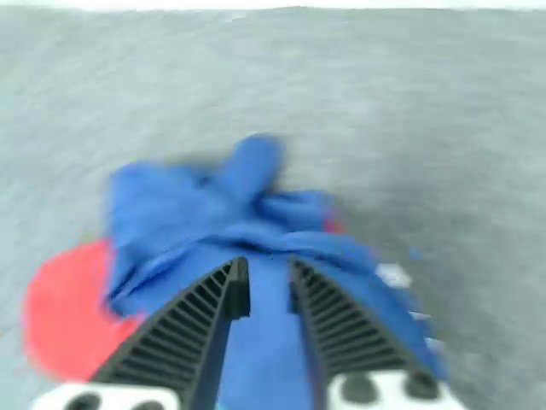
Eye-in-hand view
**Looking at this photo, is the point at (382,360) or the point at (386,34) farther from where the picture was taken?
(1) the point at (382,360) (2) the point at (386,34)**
2

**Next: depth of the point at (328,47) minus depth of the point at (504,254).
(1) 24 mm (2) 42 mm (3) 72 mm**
3

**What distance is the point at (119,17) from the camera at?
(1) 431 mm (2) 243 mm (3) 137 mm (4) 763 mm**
1

